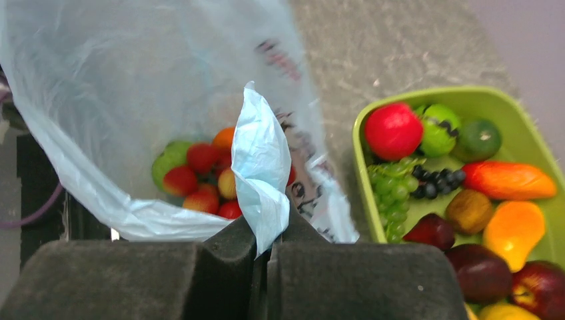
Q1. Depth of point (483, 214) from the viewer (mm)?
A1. 401

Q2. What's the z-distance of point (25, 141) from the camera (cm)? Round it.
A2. 41

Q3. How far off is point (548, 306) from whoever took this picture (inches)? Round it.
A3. 14

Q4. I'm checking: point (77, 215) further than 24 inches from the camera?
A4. No

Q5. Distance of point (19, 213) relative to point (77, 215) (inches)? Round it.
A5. 3

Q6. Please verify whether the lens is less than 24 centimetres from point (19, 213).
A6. No

